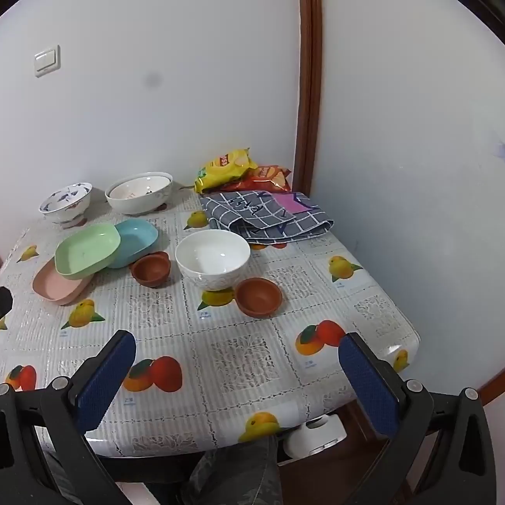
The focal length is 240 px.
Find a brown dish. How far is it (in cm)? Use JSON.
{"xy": [257, 295], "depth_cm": 37.9}
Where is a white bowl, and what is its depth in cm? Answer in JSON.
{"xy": [212, 258], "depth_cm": 43.2}
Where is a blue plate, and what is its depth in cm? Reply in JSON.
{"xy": [138, 235], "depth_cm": 51.1}
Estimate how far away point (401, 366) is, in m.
0.307
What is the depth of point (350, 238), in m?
0.657
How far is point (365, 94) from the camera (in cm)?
42.8
